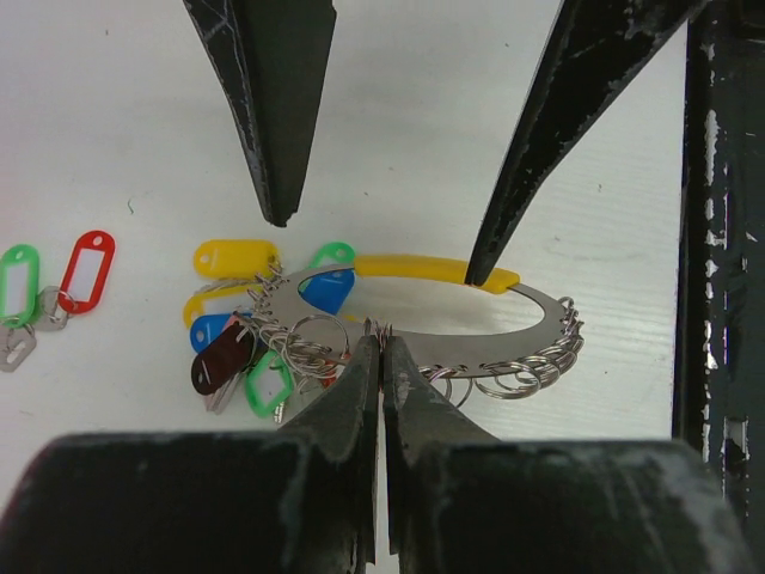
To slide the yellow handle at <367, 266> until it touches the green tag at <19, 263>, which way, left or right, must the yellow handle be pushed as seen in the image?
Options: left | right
left
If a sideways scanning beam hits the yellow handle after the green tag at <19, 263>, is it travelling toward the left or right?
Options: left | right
right
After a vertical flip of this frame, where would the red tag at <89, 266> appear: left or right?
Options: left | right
left
